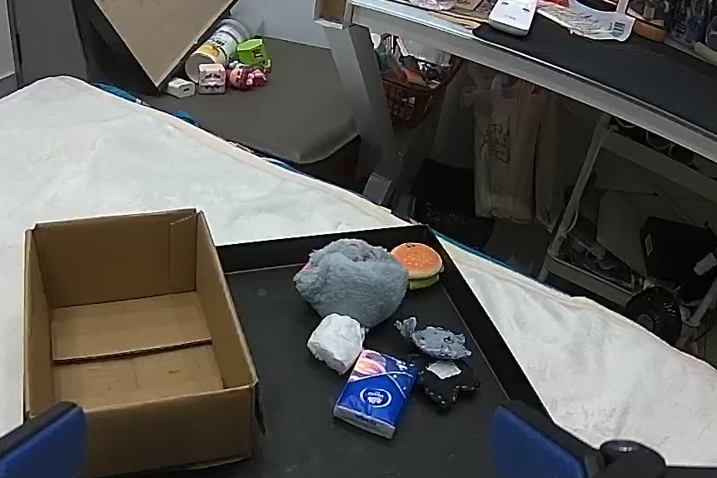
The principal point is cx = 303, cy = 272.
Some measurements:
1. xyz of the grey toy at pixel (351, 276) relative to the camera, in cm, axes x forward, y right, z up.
54.1, 5.4, -1.5
